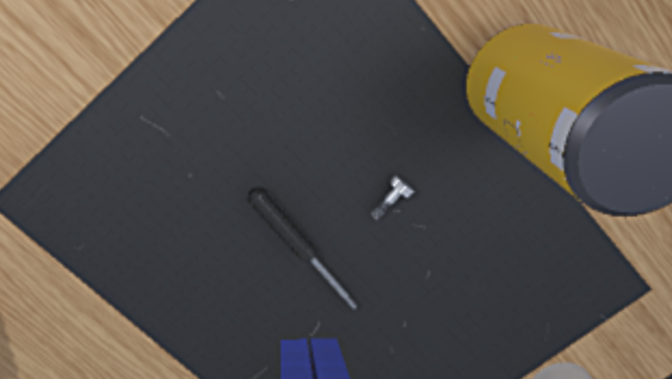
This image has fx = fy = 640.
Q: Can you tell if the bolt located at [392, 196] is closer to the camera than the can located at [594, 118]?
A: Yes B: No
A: B
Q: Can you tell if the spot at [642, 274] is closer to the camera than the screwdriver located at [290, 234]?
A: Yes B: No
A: B
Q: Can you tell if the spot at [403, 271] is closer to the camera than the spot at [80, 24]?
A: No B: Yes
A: A
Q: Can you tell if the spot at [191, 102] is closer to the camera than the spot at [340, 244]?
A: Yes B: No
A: A
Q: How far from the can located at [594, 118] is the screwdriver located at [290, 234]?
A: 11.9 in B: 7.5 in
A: B
